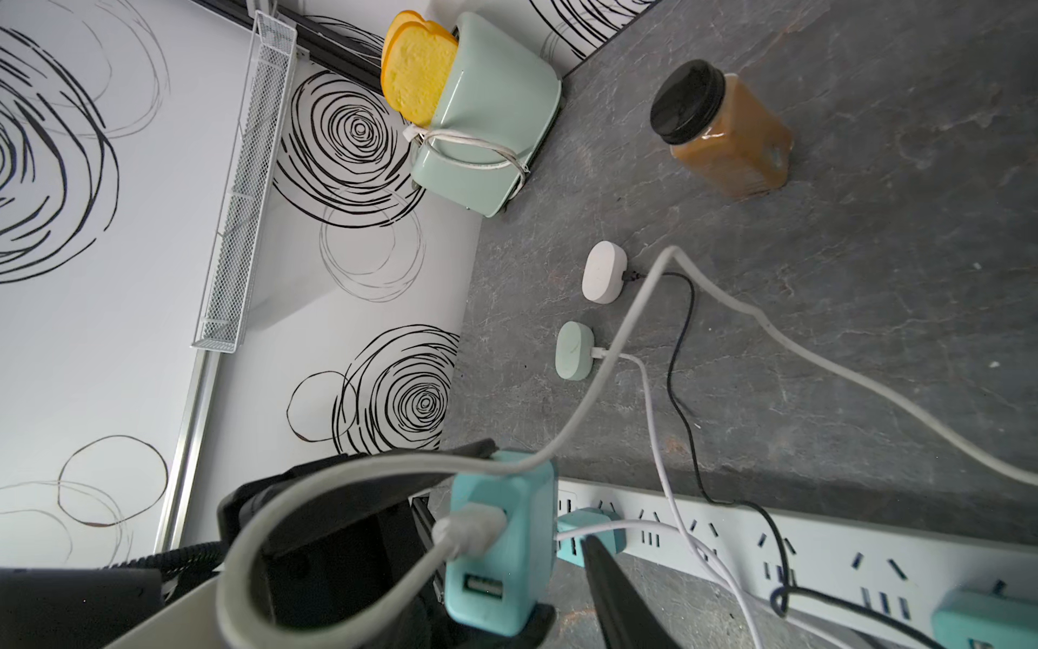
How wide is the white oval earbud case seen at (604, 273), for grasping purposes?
approx. 0.046 meters
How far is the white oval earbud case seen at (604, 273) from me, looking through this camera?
approx. 0.389 meters
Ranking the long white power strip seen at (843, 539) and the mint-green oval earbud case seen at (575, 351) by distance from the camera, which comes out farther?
the mint-green oval earbud case
